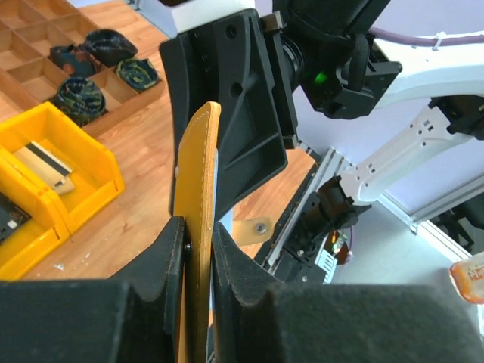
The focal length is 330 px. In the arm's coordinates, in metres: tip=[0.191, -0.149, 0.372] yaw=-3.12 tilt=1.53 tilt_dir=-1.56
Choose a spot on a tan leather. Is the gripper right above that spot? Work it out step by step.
Tan leather: at (197, 149)
Where the gripper would land: (98, 357)
Gap right in the picture: about -0.016 m (measured parallel to the ground, though from here the point appears right of the landing spot)
Gap up in the picture: about 0.008 m
Picture right, in the arm's axes = (cos(yaw), sin(yaw)) = (cos(-3.12), sin(-3.12)) = (-1.000, -0.022)
Picture up, in the arm's axes = (-sin(yaw), cos(yaw)) = (0.022, -1.000)
Move = gap right * picture right + gap up * picture up = -0.016 * (-1.000, -0.022) + 0.008 * (0.022, -1.000) = (0.016, -0.008) m
Target = tip + move = (0.191, -0.149) + (0.016, -0.008) = (0.207, -0.157) m
Length of the move = sqrt(0.016^2 + (-0.008)^2) = 0.018 m
Lined up (within 0.02 m)? 0.018 < 0.02, so yes
